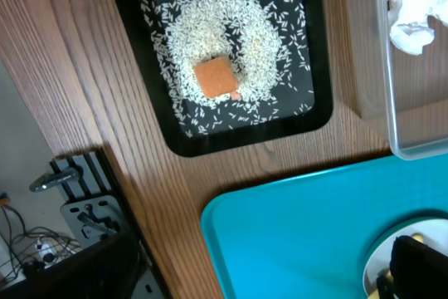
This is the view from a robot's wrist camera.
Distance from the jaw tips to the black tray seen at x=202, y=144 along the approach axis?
224 millimeters

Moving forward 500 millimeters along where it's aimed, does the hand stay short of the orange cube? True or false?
False

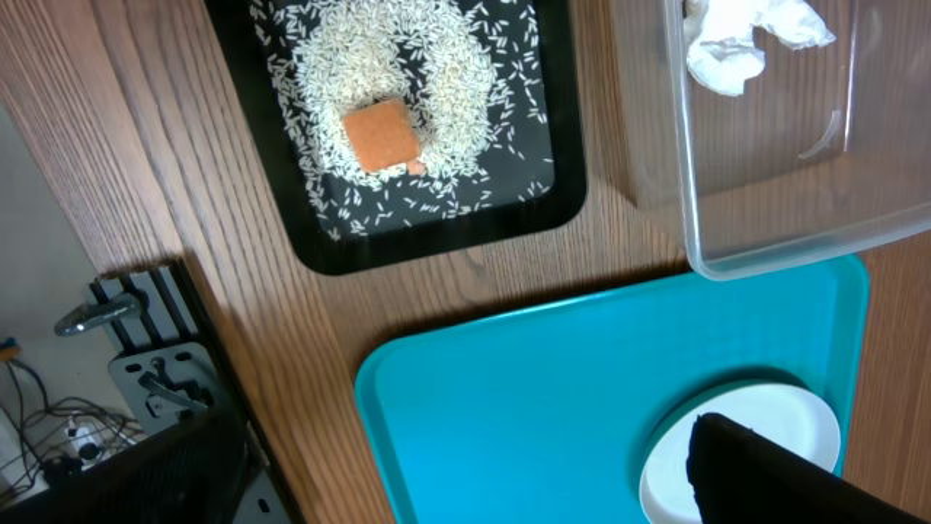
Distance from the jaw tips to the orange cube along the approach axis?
216 millimeters

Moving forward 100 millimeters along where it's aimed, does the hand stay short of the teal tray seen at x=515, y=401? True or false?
True

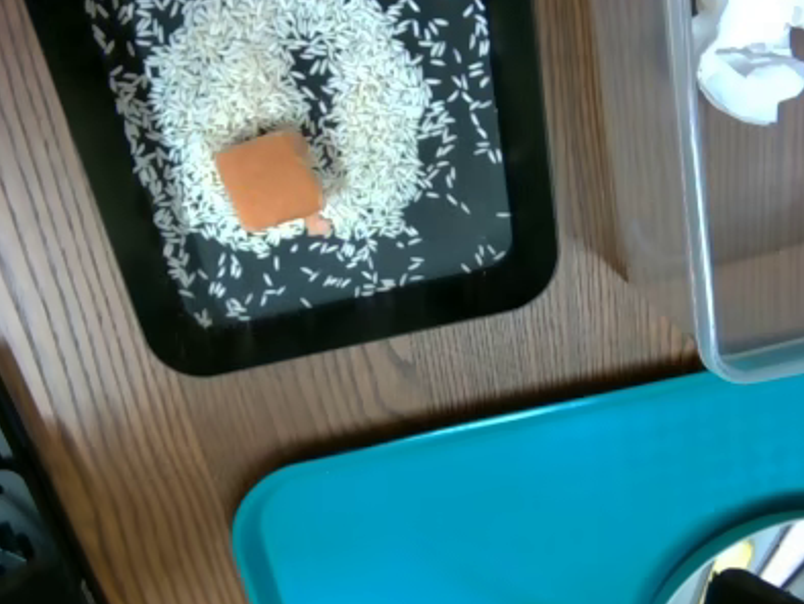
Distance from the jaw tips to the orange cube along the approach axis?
215 millimeters

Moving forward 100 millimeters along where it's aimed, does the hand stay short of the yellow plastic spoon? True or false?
True

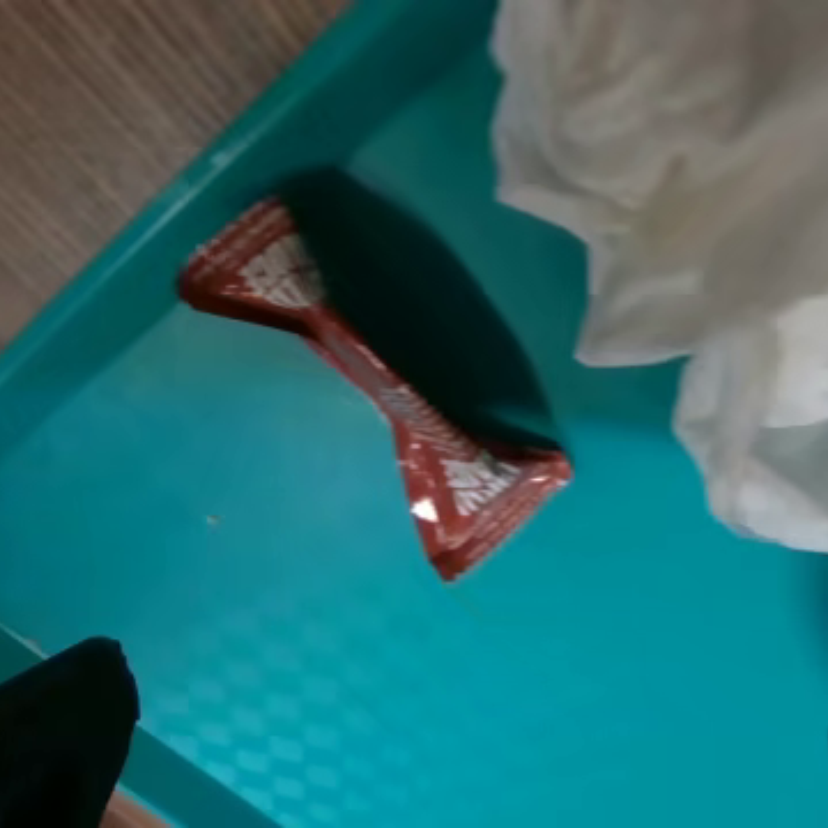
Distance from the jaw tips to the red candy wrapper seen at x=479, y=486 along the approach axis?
59 millimeters

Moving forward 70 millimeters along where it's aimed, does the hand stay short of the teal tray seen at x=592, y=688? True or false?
True

